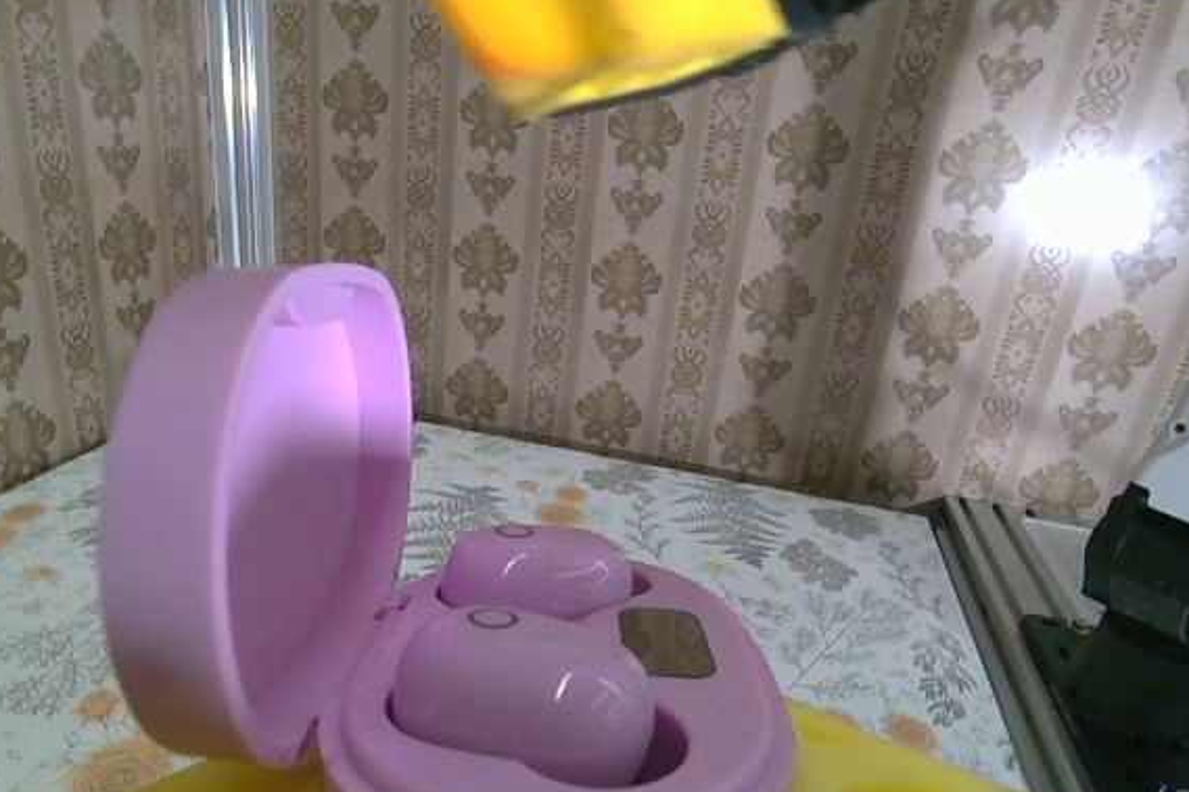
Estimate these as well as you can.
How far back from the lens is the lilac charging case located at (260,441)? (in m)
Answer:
approx. 0.07 m
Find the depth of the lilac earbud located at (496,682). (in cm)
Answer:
approx. 6 cm
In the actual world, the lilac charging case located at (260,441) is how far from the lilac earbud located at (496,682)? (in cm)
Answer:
approx. 3 cm
